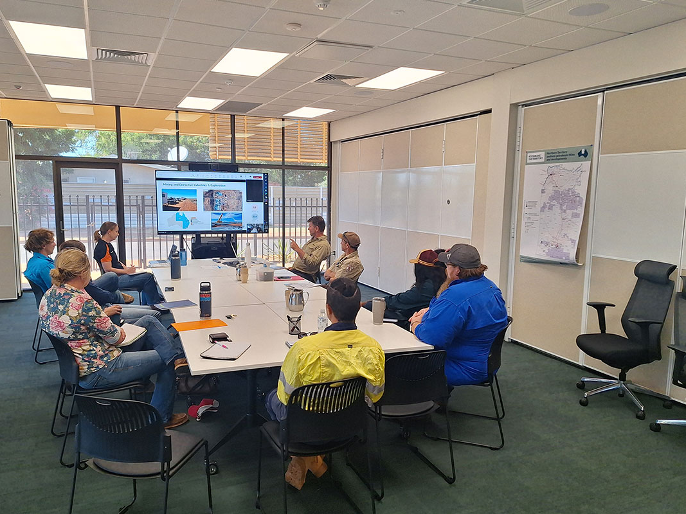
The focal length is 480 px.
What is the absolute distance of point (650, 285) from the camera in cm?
390

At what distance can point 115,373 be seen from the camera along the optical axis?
287 centimetres

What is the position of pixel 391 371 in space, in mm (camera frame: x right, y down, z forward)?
(261, 622, 2621)

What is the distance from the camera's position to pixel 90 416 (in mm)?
2020

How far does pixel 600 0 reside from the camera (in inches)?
132

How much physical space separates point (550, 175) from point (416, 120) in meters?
2.40

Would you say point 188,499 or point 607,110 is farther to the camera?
point 607,110

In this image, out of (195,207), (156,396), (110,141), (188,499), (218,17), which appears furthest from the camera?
(110,141)

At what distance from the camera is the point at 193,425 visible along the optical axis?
11.0 feet

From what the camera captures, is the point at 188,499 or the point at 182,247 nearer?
the point at 188,499

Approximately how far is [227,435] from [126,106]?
652cm

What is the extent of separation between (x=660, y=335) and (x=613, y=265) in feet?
2.39

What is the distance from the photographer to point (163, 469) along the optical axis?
201cm

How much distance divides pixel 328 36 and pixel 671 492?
4088 millimetres

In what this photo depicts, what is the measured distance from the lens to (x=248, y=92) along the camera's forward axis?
255 inches

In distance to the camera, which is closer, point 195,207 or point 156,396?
point 156,396

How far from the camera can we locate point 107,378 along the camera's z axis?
9.39ft

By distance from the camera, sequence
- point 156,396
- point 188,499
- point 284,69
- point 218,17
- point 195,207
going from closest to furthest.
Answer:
point 188,499 < point 156,396 < point 218,17 < point 284,69 < point 195,207

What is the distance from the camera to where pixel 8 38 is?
13.8ft

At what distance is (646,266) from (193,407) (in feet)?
12.1

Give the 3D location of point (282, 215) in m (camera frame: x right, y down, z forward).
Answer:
(-1.17, -0.80, 9.22)

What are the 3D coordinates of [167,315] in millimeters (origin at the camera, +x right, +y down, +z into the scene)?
(-2290, 758, 6178)

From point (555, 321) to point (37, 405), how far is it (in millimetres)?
4741
